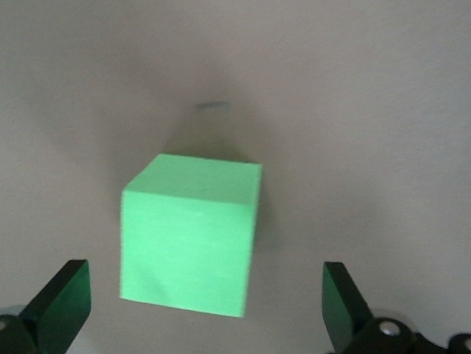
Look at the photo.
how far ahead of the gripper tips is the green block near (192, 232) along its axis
15mm
